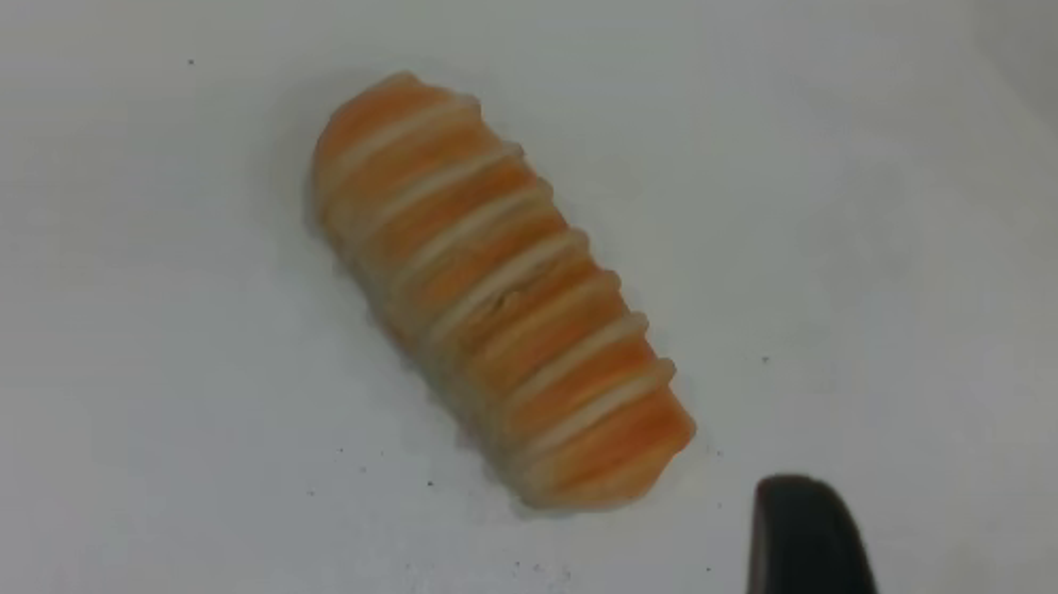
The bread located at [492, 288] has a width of 5.3 centimetres.
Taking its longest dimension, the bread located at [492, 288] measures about 11.8 centimetres.
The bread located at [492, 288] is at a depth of 30.6 centimetres.
